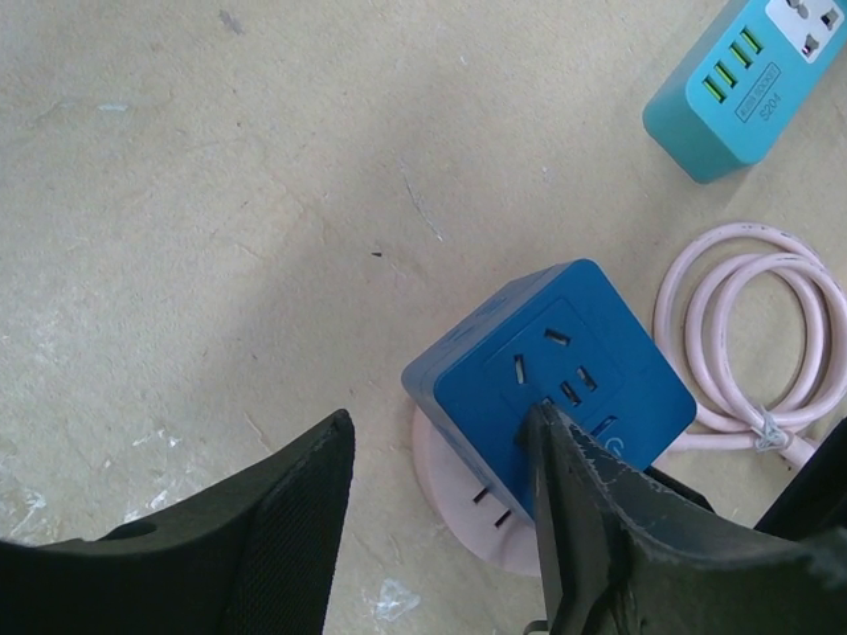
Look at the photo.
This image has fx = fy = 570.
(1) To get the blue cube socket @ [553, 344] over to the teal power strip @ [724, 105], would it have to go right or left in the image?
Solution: Right
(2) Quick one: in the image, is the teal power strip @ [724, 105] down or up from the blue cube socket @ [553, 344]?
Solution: Up
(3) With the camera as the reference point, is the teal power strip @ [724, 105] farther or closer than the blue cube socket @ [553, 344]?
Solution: Farther
